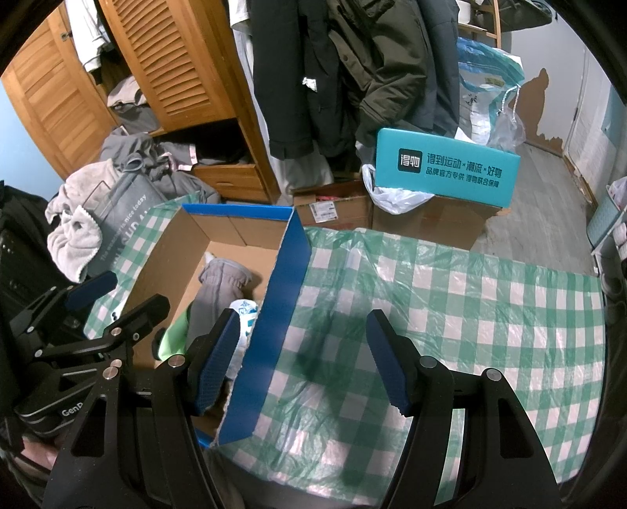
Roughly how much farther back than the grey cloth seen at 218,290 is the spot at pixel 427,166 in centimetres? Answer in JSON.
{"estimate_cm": 12.7}
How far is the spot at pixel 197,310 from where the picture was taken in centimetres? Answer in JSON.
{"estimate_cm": 30.7}
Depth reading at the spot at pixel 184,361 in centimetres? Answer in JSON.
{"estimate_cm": 7.5}
